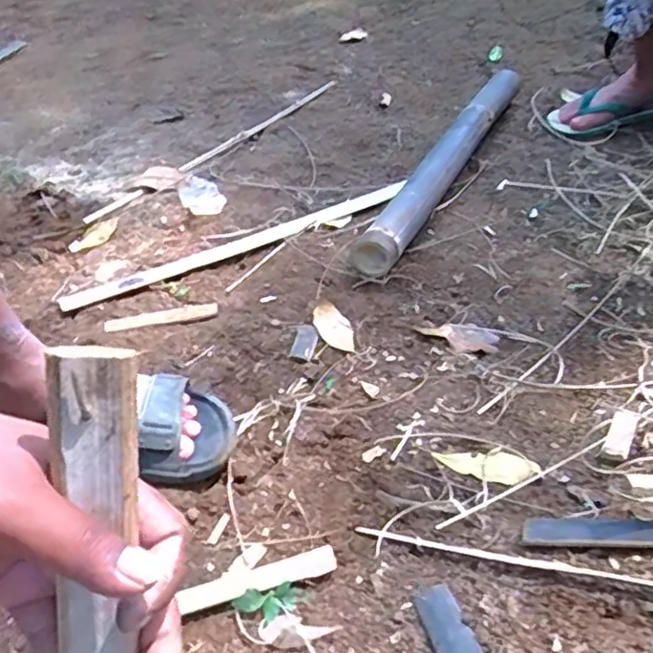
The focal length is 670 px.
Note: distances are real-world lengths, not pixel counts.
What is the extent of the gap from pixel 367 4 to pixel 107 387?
181.8cm

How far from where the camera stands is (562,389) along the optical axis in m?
0.742

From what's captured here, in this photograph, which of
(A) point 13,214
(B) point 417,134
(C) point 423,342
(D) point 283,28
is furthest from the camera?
(D) point 283,28

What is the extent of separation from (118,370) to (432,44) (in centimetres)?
158.4

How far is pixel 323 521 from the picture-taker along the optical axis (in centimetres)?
62.7

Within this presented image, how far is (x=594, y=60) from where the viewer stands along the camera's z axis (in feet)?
5.116

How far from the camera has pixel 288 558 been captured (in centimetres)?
58.8

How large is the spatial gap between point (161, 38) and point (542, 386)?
1449 mm

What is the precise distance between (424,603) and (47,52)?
5.244 ft

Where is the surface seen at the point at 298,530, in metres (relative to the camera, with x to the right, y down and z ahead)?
(-0.026, 0.189, 0.627)

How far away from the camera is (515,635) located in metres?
0.513

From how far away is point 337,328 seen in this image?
2.756 ft

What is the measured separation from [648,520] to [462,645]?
0.641ft

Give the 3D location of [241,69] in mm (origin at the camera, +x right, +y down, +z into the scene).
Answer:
(-195, -587, 1539)

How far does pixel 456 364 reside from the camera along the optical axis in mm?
787

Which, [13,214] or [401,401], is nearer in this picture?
[401,401]

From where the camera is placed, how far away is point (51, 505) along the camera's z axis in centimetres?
24.3

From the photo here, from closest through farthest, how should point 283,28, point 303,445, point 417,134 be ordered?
1. point 303,445
2. point 417,134
3. point 283,28

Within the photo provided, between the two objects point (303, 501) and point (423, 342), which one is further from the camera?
point (423, 342)

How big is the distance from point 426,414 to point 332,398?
10.6 cm

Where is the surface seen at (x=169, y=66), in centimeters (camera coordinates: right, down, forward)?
(-37.0, -61.3, 159.0)

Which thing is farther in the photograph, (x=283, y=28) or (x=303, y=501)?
(x=283, y=28)

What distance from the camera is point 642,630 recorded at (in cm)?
48.8
